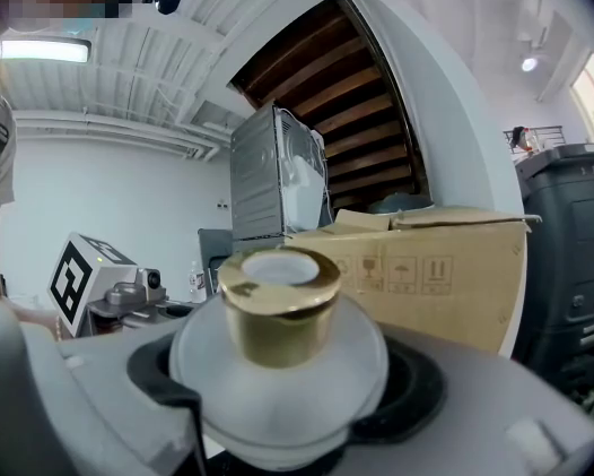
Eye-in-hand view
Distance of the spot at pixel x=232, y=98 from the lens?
It's about 55.1 in away.
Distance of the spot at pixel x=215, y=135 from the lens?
It's about 73.4 in away.
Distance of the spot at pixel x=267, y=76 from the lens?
It's about 48.3 in away.
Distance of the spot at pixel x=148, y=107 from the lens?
It's about 52.1 in away.
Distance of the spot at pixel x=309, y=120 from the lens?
It's about 63.6 in away.
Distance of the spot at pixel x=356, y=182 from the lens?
It's about 85.4 in away.
